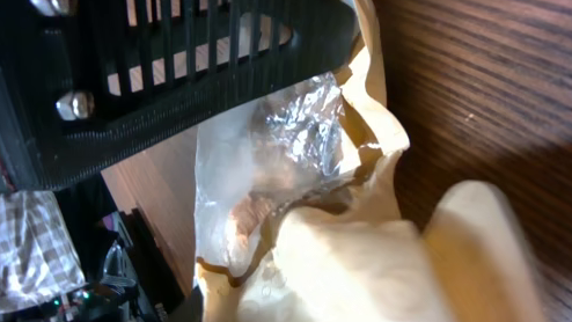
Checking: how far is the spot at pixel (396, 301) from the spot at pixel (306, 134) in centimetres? 7.1
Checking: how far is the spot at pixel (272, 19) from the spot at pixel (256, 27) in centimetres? 0.5
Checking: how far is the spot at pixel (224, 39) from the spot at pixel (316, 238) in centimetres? 5.2
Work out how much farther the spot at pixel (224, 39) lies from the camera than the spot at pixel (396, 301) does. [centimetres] 2.9
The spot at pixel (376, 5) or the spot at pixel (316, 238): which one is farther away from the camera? spot at pixel (376, 5)
